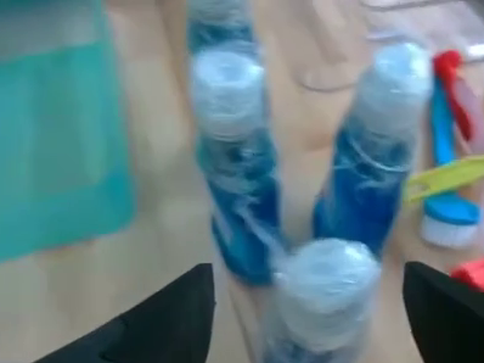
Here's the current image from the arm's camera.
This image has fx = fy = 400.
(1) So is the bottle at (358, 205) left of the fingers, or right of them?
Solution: right
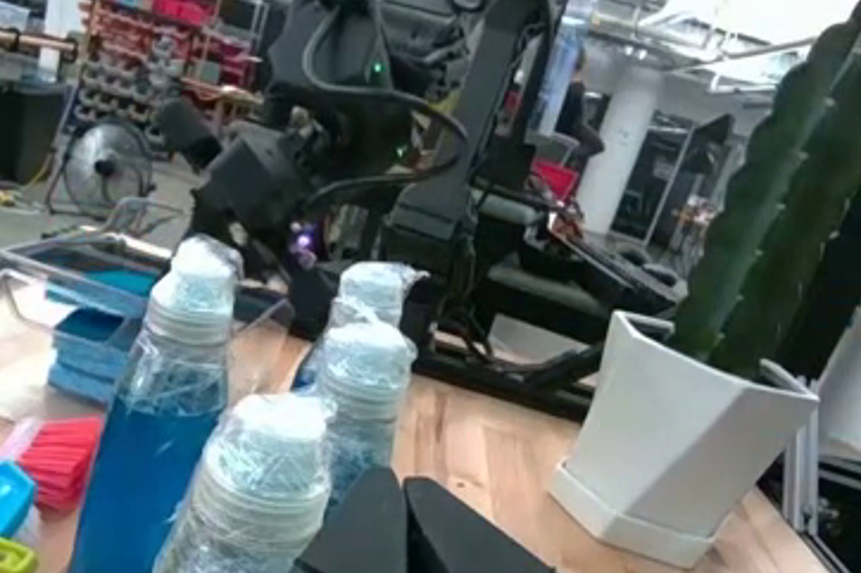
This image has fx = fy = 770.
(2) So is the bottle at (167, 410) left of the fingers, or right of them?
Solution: left
